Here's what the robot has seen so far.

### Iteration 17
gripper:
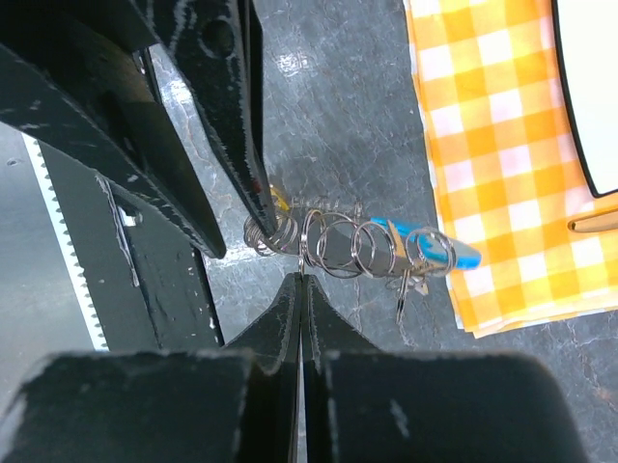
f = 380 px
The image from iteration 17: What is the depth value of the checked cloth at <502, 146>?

The scene depth at the checked cloth at <502, 146> is 0.332 m.


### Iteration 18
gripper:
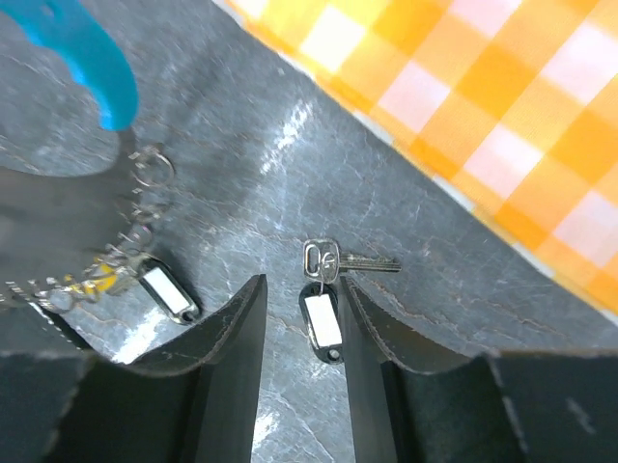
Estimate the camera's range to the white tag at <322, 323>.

The white tag at <322, 323> is at a depth of 0.210 m.

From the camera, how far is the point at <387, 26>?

The distance from the camera to the point at <387, 26> is 0.178 m.


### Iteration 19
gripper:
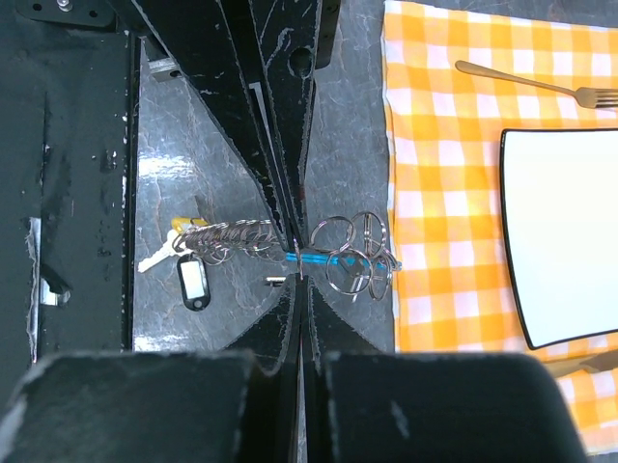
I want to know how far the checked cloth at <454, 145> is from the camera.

The camera is separated from the checked cloth at <454, 145> by 0.374 m.

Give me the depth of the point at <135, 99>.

In this image, the depth of the point at <135, 99> is roughly 0.316 m.


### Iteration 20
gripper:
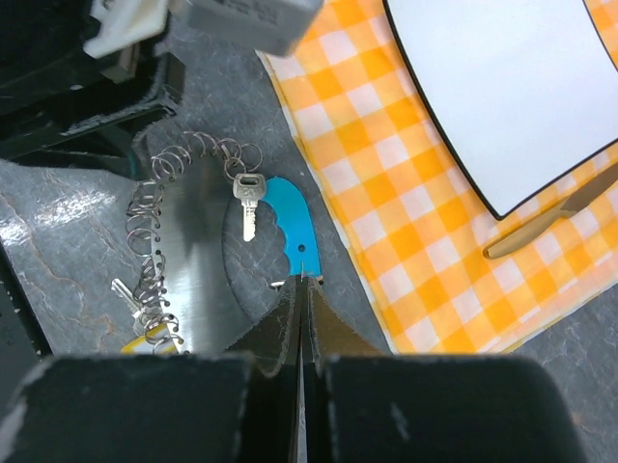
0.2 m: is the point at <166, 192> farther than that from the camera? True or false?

true

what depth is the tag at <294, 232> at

The tag at <294, 232> appears at a camera distance of 0.300 m.

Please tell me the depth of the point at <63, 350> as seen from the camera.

Measured from the camera, the point at <63, 350> is 0.261 m away.


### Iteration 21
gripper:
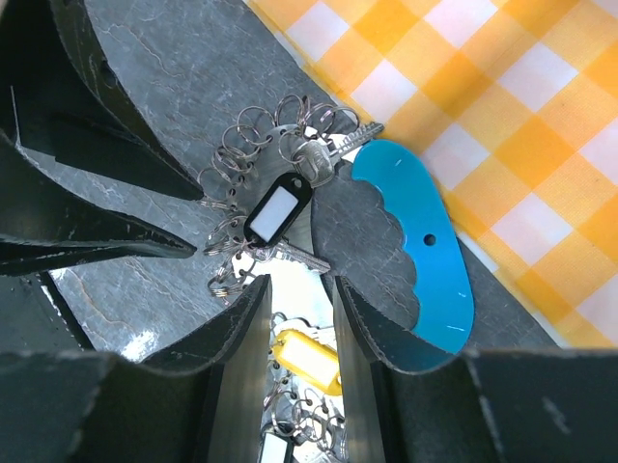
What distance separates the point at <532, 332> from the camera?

The z-distance from the camera to the point at <532, 332> is 0.181 m.

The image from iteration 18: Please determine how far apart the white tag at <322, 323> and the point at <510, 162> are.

Straight-line distance, the white tag at <322, 323> to the point at <510, 162>: 0.125 m.

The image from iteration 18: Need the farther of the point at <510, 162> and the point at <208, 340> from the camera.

Comparing the point at <208, 340> and the point at <510, 162>, the more distant object is the point at <510, 162>.

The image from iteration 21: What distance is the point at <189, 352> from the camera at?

The distance between the camera and the point at <189, 352> comes out to 0.079 m.

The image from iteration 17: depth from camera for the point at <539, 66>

The point at <539, 66> has a depth from the camera of 0.319 m.

